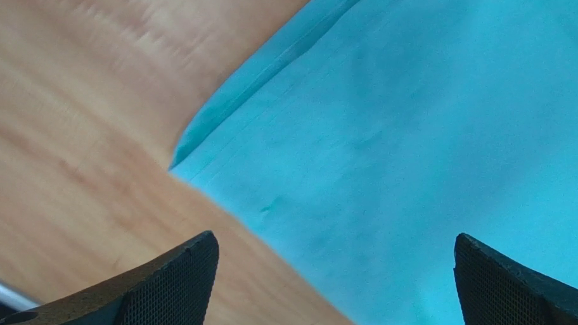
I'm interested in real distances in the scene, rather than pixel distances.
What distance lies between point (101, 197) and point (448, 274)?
0.199m

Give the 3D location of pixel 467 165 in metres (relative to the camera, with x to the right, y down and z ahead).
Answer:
(0.095, 0.001, 0.209)

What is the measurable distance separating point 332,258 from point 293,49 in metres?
0.117

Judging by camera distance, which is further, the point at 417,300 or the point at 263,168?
the point at 417,300

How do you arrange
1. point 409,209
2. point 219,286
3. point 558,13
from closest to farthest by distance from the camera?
point 558,13
point 409,209
point 219,286

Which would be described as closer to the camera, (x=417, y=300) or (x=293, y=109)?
(x=293, y=109)

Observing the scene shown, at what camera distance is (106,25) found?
0.186 m

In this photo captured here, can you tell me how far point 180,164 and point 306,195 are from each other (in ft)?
0.213

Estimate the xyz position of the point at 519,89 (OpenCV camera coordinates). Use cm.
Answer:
(11.3, -3.6, 19.2)

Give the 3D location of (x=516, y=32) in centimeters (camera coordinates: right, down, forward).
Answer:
(10.5, -6.0, 18.2)

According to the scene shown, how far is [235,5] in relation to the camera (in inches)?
7.13

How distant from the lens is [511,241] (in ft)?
0.750

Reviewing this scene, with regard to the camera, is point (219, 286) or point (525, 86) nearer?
point (525, 86)

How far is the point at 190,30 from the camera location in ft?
0.610

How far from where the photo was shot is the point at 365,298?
9.70 inches

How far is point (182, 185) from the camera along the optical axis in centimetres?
21.6

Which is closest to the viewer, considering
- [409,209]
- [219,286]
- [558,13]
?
[558,13]

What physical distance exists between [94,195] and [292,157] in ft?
0.335

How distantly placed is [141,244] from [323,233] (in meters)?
0.100

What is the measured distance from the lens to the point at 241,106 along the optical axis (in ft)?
0.653

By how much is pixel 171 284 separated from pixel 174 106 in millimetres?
109

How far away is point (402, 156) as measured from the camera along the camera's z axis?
20.8cm

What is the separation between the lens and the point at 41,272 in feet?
0.785
